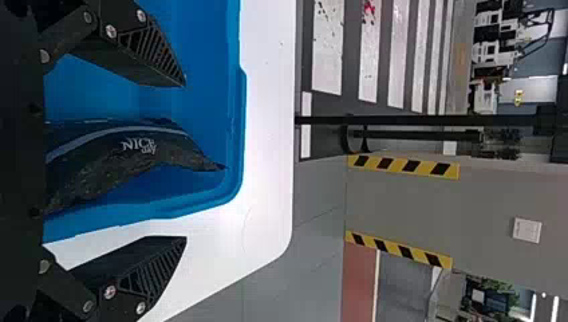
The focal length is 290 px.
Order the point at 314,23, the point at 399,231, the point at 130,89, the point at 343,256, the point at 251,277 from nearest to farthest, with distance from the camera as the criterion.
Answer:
the point at 130,89
the point at 251,277
the point at 314,23
the point at 399,231
the point at 343,256

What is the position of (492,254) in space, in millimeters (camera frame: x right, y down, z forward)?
(1240, 573, 1749)

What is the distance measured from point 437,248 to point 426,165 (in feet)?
1.85

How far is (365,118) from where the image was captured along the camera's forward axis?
143.7cm

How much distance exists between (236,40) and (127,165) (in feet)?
0.48

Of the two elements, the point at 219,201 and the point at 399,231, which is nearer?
the point at 219,201

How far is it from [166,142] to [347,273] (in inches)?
102.66

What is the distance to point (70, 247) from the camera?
0.23 m

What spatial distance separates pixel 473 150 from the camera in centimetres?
620.6

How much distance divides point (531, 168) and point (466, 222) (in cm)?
47.5

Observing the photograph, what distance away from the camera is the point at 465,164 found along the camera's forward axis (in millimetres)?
1885

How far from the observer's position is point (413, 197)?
6.649 feet

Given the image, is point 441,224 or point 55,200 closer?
point 55,200

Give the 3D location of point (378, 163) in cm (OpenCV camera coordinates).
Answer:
(67.9, 2.3, 218.4)

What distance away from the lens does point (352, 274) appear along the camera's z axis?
2.55 m

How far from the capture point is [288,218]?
46.6 centimetres

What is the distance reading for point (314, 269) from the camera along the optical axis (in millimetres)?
2067

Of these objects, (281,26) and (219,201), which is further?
(281,26)

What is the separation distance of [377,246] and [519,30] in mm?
6405

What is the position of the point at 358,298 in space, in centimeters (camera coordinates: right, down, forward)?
(63.3, 124.7, 260.4)

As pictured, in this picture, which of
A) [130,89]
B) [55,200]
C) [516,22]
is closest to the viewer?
[55,200]

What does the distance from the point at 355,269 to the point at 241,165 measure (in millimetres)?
2546

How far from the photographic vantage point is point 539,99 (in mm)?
5835
